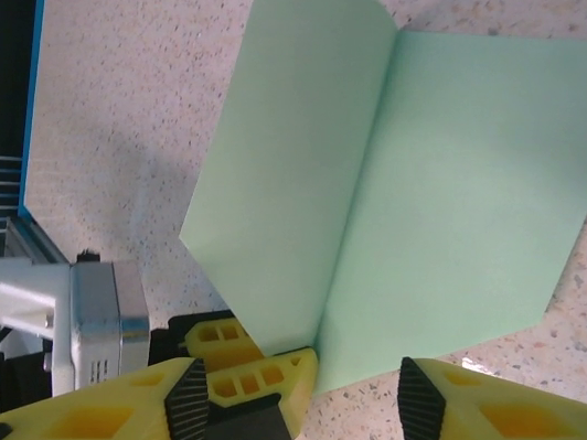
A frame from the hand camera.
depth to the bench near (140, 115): 36 cm
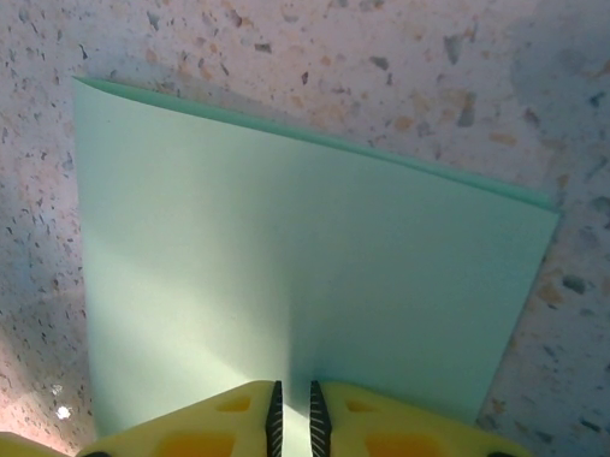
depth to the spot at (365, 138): 7 cm
